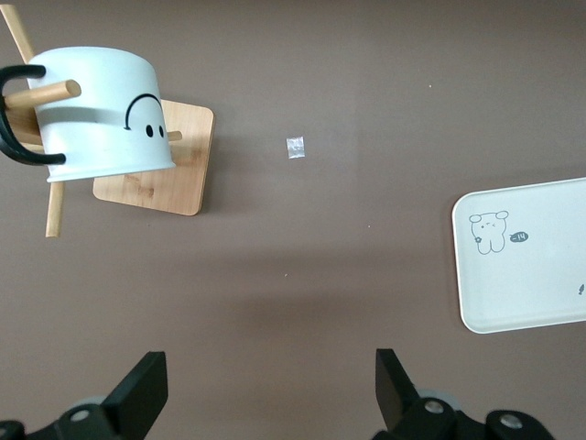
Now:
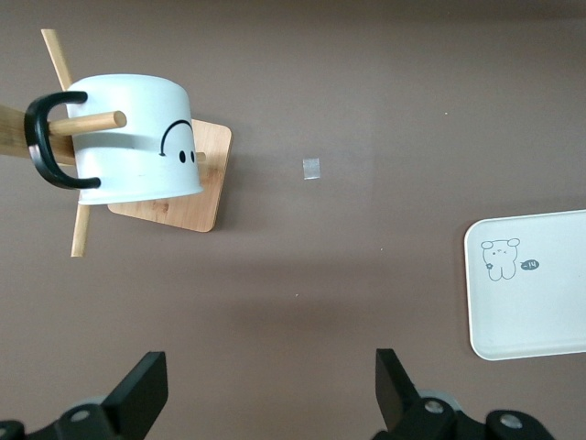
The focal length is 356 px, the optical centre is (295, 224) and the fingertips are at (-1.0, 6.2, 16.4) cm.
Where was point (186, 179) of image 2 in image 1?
[154, 153]
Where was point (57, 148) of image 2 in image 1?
[19, 125]
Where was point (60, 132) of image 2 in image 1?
[16, 105]
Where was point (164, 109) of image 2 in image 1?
[127, 82]
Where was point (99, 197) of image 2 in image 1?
[66, 173]
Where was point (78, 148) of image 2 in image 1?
[42, 125]
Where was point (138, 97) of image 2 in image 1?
[98, 70]
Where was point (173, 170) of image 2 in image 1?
[140, 144]
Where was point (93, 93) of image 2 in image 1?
[52, 67]
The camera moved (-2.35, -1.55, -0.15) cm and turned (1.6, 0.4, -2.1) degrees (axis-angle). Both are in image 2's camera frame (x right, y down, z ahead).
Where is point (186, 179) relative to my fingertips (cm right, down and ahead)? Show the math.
Same point in image 1: (154, 153)
Lens distortion: small
With the camera's turn undone = (154, 153) rotated by (-1.6, -0.4, 2.1) degrees = (154, 158)
Disparity in x = 154 − 186 = -32 px
Pixels from centre = 154 − 295 = -141 px
Depth = (focal length × move right − pixels from centre × move ahead) ÷ disparity = (356 × (-2.35) − (-141) × (-0.15)) ÷ (-32) = (-836.6 − 21.15) ÷ (-32) = -857.75 ÷ (-32) = 26.8 cm
Right of the camera = (x − centre x) × depth ÷ focal length = (186 − 295) × 26.8 ÷ 356 = -8.2 cm
Down from the camera = (y − centre y) × depth ÷ focal length = (179 − 224) × 26.8 ÷ 356 = -3.4 cm
From the fingertips = (right, down, depth) − fingertips = (-8.2, -3.4, 26.8) − (-1.0, 6.2, 16.4) = (-7.2, -9.6, 10.4) cm
Would the fingertips close on that exact spot? no
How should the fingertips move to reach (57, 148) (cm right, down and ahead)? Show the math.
Same point in image 1: (19, 125)
Lens distortion: small
With the camera's turn undone = (19, 125) rotated by (-1.6, -0.4, 2.1) degrees = (21, 125)
Disparity in x = 21 − 57 = -36 px
Pixels from centre = 21 − 295 = -274 px
Depth = (focal length × move right − pixels from centre × move ahead) ÷ disparity = (356 × (-2.35) − (-274) × (-0.15)) ÷ (-36) = (-836.6 − 41.1) ÷ (-36) = -877.7 ÷ (-36) = 24.4 cm
Right of the camera ≈ -16.6 cm
Down from the camera ≈ -5.3 cm
From the fingertips = (right, down, depth) − fingertips = (-16.6, -5.3, 24.4) − (-1.0, 6.2, 16.4) = (-15.6, -11.5, 8.0) cm
Would the fingertips close on that exact spot? no
